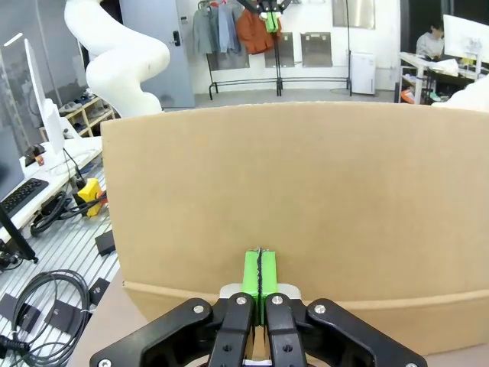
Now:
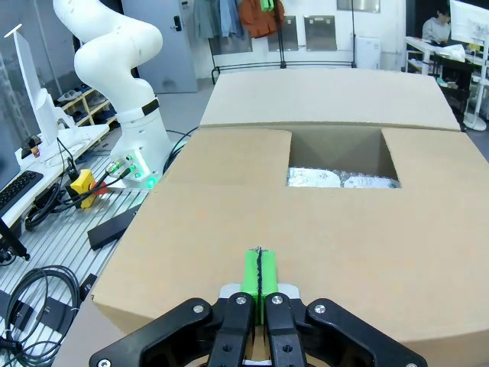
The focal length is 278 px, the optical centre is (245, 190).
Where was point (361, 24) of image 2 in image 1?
[357, 40]
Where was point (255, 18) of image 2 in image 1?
[253, 35]
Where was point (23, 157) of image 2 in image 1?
[27, 165]
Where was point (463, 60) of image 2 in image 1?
[456, 75]
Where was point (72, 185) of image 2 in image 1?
[79, 193]
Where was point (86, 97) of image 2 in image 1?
[86, 109]
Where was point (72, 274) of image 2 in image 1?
[80, 278]
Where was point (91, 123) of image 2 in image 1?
[90, 135]
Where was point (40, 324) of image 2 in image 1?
[48, 326]
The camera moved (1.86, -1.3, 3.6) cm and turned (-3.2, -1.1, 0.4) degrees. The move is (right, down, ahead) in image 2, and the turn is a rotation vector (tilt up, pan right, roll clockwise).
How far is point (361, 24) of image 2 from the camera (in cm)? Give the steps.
Same point in image 1: (357, 40)
Lens distortion: too large to triangulate
Depth by eye ~ 315.6 cm
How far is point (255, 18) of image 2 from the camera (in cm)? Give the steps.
Same point in image 1: (253, 35)
Lens distortion: too large to triangulate
Depth by eye ~ 319.6 cm
